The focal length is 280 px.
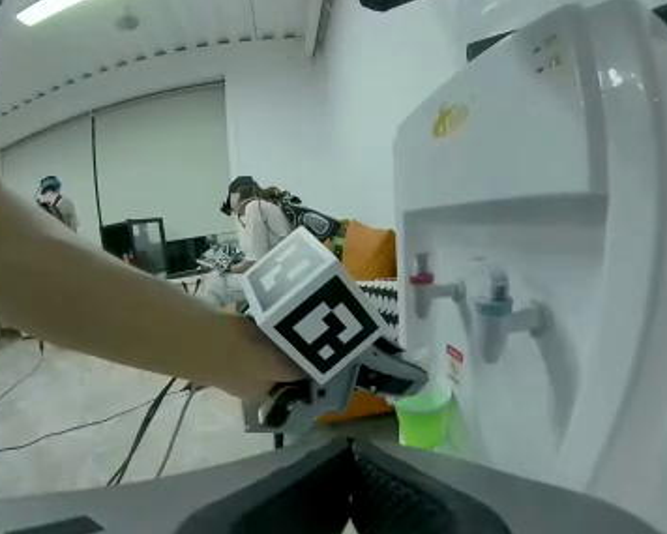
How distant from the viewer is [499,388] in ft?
0.718

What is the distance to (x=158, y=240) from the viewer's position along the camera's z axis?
2756 millimetres

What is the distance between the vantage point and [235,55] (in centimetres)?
262.8

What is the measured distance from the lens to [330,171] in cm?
267.2

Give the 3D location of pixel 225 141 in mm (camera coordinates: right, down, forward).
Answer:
(-1156, -1354, 2897)

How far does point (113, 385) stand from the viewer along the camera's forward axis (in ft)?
4.799

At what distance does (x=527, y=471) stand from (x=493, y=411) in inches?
2.53

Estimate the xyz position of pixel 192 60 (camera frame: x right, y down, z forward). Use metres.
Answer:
(-1.521, -2.213, 2.595)

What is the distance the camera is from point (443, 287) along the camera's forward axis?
290 millimetres

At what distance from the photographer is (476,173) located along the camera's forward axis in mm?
186

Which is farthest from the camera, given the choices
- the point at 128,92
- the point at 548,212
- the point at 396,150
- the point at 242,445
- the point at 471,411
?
the point at 128,92

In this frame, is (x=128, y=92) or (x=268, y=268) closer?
(x=268, y=268)

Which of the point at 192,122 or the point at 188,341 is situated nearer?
the point at 188,341

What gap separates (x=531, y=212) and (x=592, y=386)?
4.89 inches

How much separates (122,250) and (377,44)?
286.0 centimetres

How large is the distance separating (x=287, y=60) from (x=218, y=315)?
334.0 cm

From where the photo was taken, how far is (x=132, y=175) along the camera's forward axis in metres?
2.855

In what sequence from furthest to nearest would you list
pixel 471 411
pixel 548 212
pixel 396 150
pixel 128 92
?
pixel 128 92, pixel 396 150, pixel 471 411, pixel 548 212

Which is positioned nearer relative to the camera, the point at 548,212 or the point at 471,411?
the point at 548,212

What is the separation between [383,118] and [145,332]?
1353 mm

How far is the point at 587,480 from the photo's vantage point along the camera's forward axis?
3.81 inches

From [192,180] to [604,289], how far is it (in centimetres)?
341.9

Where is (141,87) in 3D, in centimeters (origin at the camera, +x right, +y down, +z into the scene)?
(-210.4, -199.8, 259.9)
